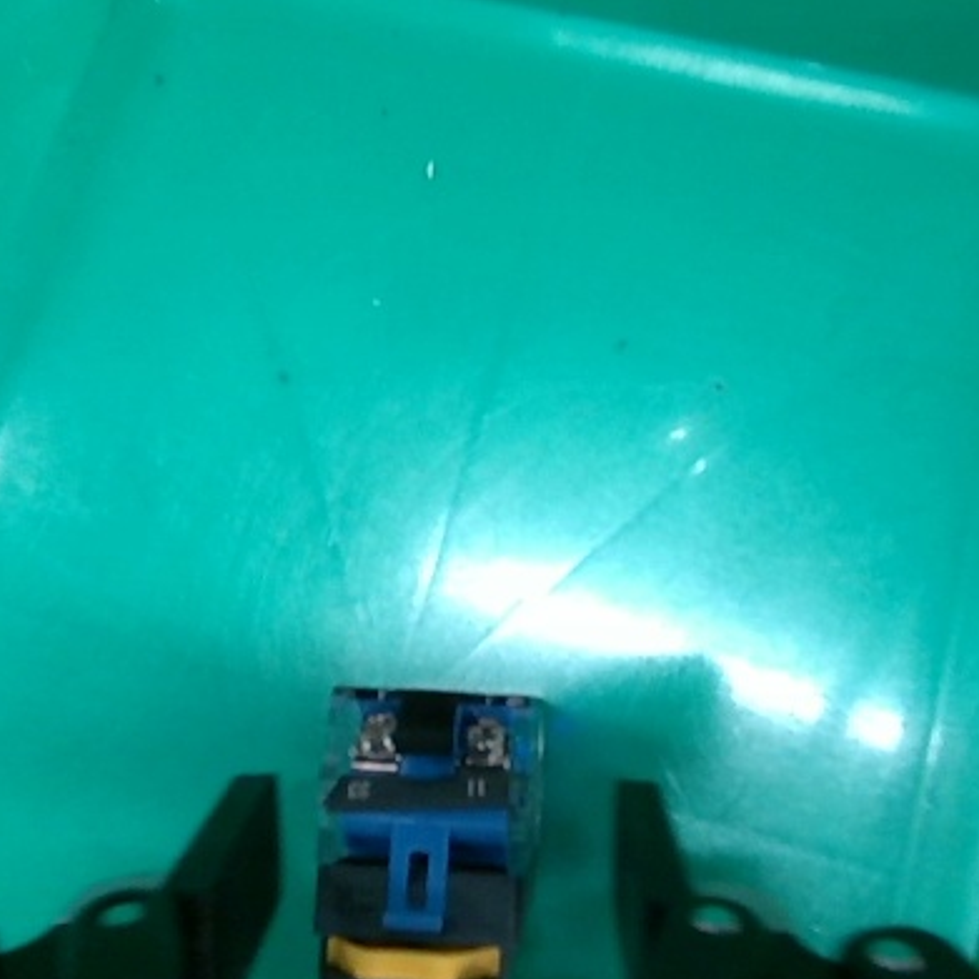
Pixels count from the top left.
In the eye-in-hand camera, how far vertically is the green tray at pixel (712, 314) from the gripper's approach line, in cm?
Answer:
up: 8.8
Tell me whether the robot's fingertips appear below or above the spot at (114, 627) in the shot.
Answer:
below
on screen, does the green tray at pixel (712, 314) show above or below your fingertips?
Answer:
above
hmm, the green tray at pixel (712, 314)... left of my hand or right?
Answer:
right
